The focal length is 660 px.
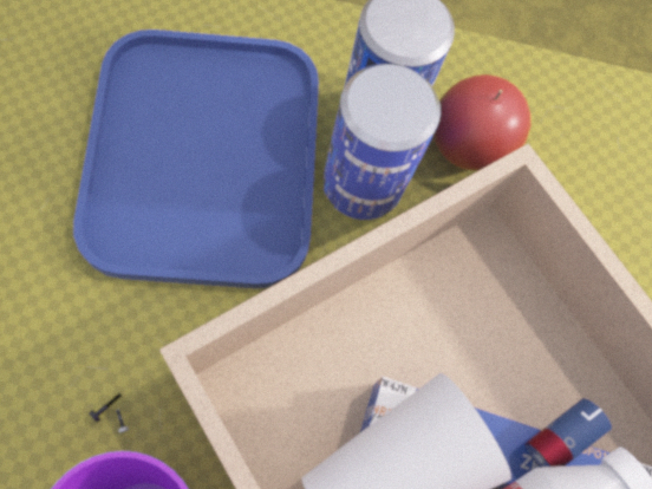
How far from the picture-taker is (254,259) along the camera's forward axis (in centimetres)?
51.2

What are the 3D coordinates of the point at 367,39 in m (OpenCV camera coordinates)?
(0.028, -0.139, 0.454)

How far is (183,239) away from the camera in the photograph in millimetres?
512

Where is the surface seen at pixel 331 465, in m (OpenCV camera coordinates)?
(0.003, 0.134, 0.392)

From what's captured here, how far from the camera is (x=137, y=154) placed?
1.753 feet

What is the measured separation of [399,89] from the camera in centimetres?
44.0

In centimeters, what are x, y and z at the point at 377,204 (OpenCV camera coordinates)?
(3.9, -3.0, 50.7)

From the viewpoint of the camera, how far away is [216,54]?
22.68 inches

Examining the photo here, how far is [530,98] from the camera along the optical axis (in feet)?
1.957

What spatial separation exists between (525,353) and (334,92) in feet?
0.883

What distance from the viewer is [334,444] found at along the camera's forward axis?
1.537 ft

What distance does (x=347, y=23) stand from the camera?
1.988 feet

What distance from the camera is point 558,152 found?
0.579 meters
